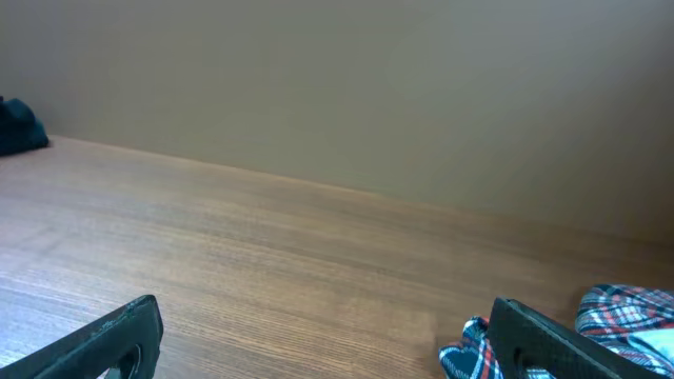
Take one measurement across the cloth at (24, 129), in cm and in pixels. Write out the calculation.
Actual size ≈ 9.2 cm
Edges: (24, 103), (24, 151)
Size in the image = 151 - 103 = 48 px
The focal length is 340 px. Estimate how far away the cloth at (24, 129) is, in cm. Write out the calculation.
Distance = focal length · actual size / size in the image = 340 · 9.2 / 48 = 65.2 cm
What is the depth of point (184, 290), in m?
0.36
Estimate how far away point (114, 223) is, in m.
0.45
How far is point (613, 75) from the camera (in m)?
0.48
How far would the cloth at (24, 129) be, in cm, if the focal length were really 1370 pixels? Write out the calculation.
Distance = focal length · actual size / size in the image = 1370 · 9.2 / 48 = 262.6 cm
